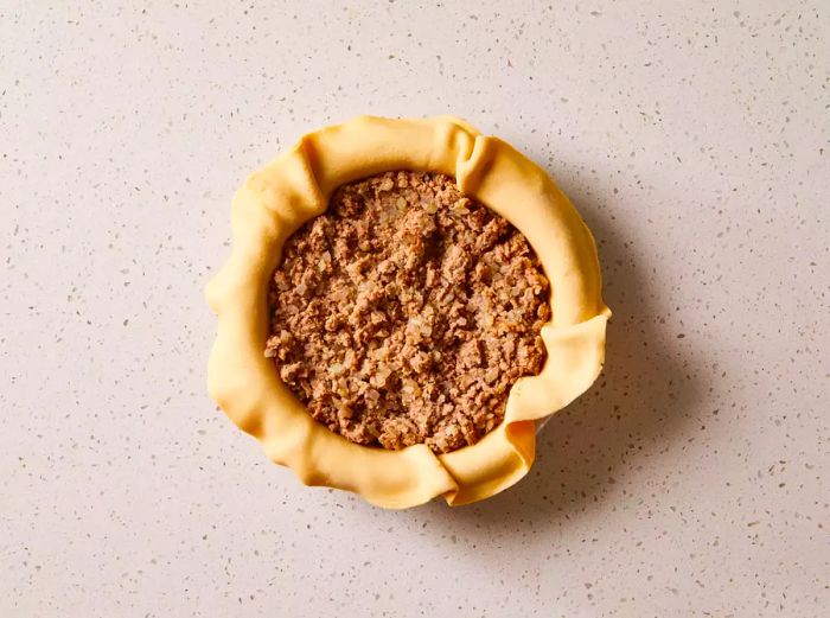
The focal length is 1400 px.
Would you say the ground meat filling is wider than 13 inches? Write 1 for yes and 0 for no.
0
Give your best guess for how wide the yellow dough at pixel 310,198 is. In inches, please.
~10.0 inches
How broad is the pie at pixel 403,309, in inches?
~10.0 inches
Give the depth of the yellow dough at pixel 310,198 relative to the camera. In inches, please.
~34.2 inches
